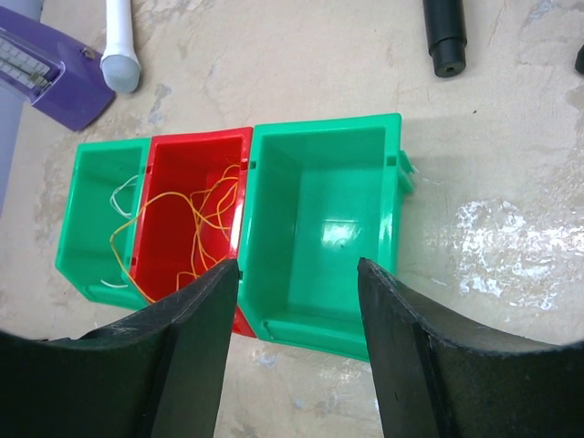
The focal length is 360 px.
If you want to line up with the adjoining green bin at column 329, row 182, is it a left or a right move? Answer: right
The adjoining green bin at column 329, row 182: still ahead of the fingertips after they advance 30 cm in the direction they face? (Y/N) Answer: N
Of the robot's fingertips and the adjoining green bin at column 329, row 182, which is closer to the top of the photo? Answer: the adjoining green bin at column 329, row 182
